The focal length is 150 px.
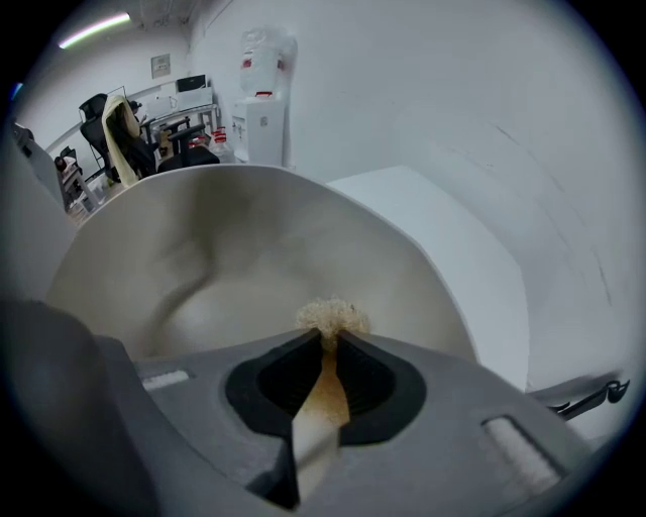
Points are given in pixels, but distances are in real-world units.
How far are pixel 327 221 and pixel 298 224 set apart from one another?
1.09 inches

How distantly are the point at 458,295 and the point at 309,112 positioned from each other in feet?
3.701

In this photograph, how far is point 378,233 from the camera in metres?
0.113

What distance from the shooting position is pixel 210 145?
1.095m

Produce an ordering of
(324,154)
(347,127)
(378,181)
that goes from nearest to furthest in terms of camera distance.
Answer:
1. (378,181)
2. (347,127)
3. (324,154)

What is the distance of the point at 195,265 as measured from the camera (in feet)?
0.416

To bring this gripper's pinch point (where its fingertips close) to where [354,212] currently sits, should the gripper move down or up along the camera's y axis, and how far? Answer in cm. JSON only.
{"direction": "up", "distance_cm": 8.5}

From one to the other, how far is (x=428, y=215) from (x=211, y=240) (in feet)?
1.379

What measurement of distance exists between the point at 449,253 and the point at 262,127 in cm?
121.9

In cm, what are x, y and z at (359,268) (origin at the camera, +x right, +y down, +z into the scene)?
(3.0, 1.2, 13.6)

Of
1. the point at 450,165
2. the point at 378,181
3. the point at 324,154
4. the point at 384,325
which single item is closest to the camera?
the point at 384,325

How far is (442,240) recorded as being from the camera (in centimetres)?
28.5

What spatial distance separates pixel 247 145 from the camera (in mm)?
849

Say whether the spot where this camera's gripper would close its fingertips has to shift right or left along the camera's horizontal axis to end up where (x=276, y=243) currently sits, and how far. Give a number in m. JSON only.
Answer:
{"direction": "left", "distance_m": 0.042}

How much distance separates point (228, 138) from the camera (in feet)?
3.438

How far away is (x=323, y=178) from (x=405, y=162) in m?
0.541

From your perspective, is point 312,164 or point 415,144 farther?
point 312,164

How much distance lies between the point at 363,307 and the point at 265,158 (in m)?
1.264

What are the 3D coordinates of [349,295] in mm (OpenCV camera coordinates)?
(22, 38, 139)

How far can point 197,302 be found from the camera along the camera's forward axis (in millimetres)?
122

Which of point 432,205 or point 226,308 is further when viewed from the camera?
point 432,205

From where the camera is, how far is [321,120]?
0.730 metres

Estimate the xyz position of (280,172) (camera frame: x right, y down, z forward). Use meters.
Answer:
(-0.038, -0.067, 0.114)

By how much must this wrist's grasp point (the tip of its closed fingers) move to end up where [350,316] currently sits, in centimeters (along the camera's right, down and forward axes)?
(2.7, -0.2, 1.3)

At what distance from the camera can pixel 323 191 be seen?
0.375ft

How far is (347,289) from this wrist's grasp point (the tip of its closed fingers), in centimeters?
4.8
